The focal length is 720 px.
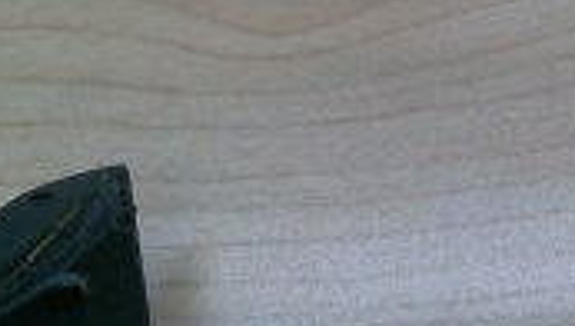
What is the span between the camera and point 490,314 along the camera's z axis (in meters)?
0.098

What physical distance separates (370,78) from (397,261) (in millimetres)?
30

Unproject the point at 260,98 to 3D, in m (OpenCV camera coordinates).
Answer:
(-0.004, -0.010, 0.116)

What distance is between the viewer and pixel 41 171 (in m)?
0.120

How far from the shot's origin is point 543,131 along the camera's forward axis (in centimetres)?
10.7

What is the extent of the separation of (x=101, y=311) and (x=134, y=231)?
11mm

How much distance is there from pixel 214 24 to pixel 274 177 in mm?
29

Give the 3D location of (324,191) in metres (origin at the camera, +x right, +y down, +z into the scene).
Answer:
(0.006, 0.004, 0.110)

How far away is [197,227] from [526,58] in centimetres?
5.8

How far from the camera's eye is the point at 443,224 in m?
0.105

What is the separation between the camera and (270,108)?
0.115 m

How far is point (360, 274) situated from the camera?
4.08 inches

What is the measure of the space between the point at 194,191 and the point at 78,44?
3.3 cm

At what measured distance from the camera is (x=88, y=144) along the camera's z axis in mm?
120

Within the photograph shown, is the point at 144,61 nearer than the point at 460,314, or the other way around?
the point at 460,314

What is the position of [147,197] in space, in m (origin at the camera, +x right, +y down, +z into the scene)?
(-0.021, 0.005, 0.115)

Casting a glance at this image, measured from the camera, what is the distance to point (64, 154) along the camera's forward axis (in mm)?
121

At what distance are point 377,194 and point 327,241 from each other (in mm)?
10

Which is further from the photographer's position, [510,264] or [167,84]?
[167,84]

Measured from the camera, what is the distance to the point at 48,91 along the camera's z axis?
125mm
